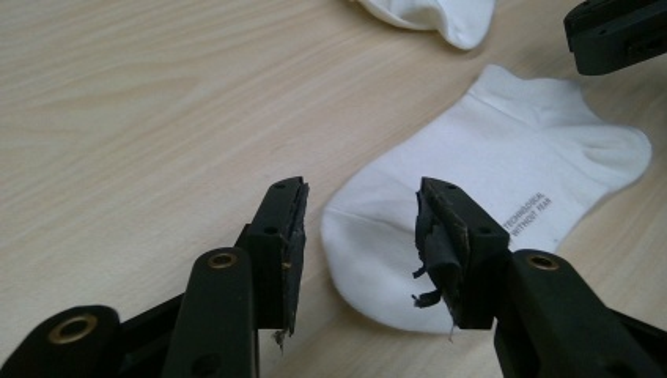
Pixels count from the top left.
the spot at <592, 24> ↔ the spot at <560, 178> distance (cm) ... 8.2
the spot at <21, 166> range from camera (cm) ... 13.8
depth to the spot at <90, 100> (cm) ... 15.9
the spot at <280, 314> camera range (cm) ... 7.4
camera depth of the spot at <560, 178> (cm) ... 17.1
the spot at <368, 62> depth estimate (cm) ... 19.8
